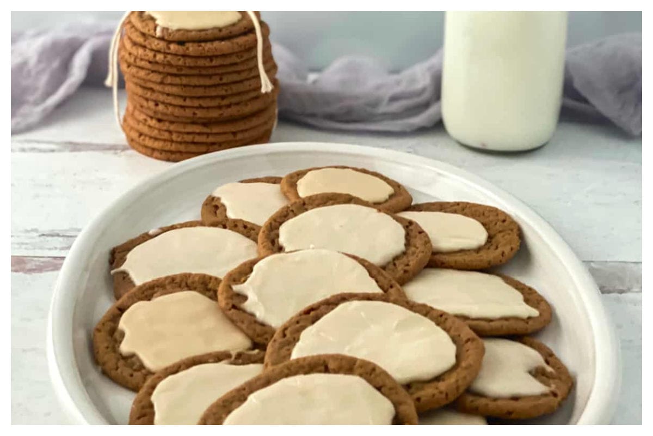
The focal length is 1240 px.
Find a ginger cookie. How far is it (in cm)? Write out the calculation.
Position in the image: (315, 395)
Edges: (205, 411), (405, 392)
Size in pixels = √((405 - 205)² + (411 - 392)²) = 201 px
True size ≈ 6.7 cm
Distance from the camera = focal length × true size / size in pixels = 1240 × 6.7 / 201 = 41.3 cm
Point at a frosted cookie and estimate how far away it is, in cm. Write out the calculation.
Position in the image: (386, 343)
Edges: (284, 323), (480, 360)
Size in pixels = √((480 - 284)² + (360 - 323)²) = 199 px
True size ≈ 7.1 cm
Distance from the camera = focal length × true size / size in pixels = 1240 × 7.1 / 199 = 44.2 cm
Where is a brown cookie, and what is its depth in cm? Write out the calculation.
Position in the image: (416, 389)
Edges: (283, 325), (479, 364)
Size in pixels = √((479 - 283)² + (364 - 325)²) = 200 px
True size ≈ 7.1 cm
Distance from the camera = focal length × true size / size in pixels = 1240 × 7.1 / 200 = 44.0 cm
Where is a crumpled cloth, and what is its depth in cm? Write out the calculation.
Position in the image: (331, 87)
Edges: (11, 73), (637, 91)
Size in pixels = √((637 - 11)² + (91 - 73)²) = 626 px
True size ≈ 34.1 cm
Distance from the camera = focal length × true size / size in pixels = 1240 × 34.1 / 626 = 67.5 cm
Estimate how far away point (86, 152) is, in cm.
63.4
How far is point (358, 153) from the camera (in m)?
0.590
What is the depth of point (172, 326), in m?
0.461
